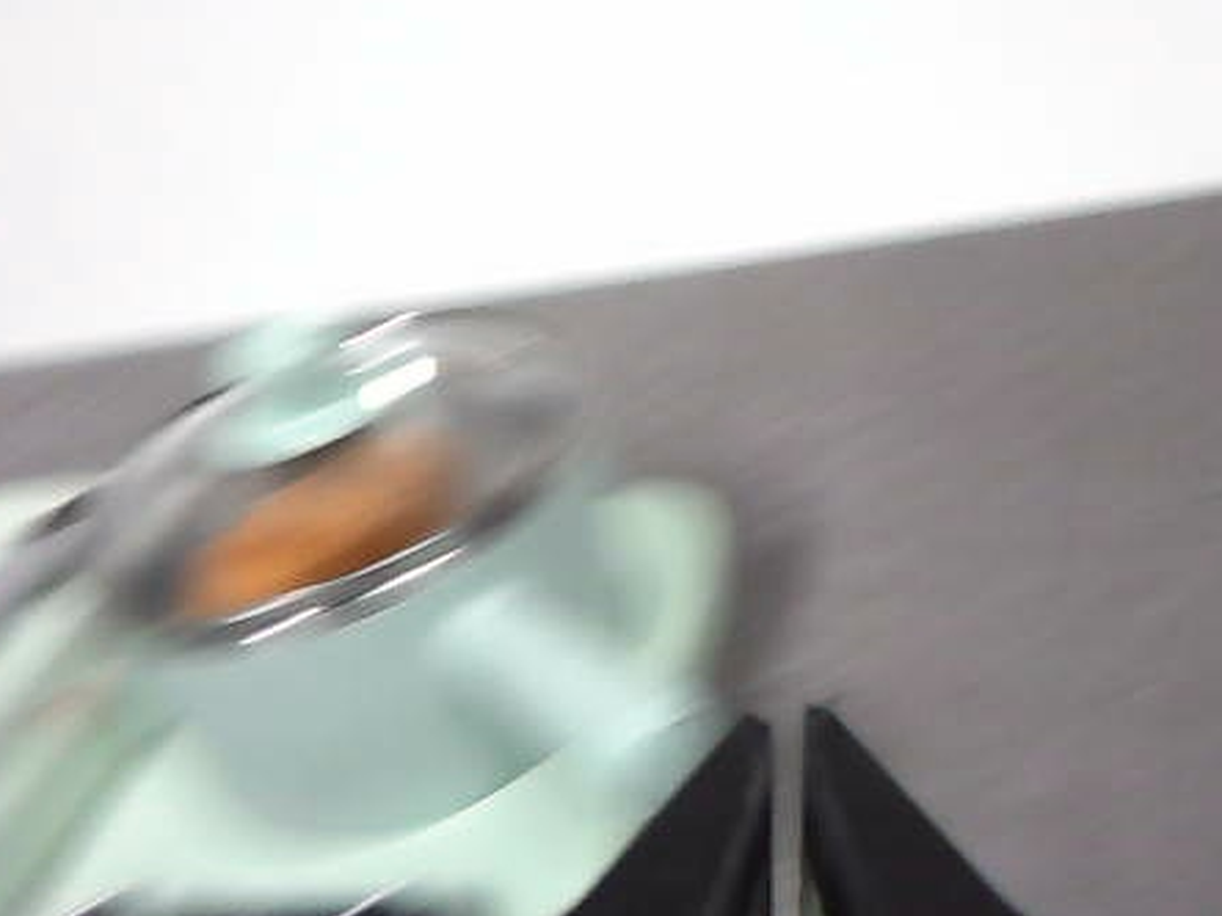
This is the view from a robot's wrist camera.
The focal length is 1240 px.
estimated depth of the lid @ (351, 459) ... 38.2 cm
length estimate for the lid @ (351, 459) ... 14.8 cm
